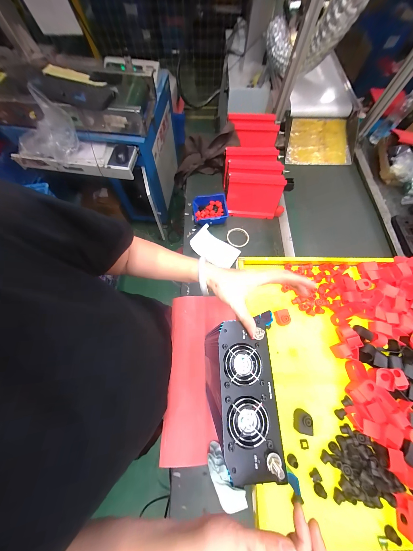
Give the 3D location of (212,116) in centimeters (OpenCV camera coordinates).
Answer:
(5.7, -153.0, 171.0)

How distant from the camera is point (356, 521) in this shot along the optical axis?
0.392 m

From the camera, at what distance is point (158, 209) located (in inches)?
51.93

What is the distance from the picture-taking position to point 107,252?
255 mm

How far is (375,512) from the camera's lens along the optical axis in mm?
393

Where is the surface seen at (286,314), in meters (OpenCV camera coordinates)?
(0.211, 0.100, 0.499)

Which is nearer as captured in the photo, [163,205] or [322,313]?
[322,313]

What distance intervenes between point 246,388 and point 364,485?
386 millimetres

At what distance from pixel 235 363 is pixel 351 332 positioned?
0.366 meters

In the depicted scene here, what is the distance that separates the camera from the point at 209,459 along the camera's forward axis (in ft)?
1.630

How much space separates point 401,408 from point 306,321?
249 millimetres

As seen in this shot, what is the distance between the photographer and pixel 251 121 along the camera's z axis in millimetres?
734

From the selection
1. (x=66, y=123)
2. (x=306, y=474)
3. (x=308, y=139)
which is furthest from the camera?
(x=308, y=139)

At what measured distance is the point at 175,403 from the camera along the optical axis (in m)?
0.564

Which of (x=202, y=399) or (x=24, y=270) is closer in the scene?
(x=24, y=270)

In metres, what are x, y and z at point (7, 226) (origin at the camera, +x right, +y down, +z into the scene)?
(-0.155, -0.039, 0.145)

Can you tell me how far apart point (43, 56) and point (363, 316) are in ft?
5.144

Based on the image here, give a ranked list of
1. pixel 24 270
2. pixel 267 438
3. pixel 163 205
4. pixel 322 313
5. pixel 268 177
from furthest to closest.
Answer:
1. pixel 163 205
2. pixel 268 177
3. pixel 322 313
4. pixel 267 438
5. pixel 24 270

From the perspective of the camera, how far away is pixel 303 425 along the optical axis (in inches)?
16.71

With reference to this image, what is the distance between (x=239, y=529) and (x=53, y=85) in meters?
1.334

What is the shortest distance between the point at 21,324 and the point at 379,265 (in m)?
0.787

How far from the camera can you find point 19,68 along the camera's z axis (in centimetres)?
72.2
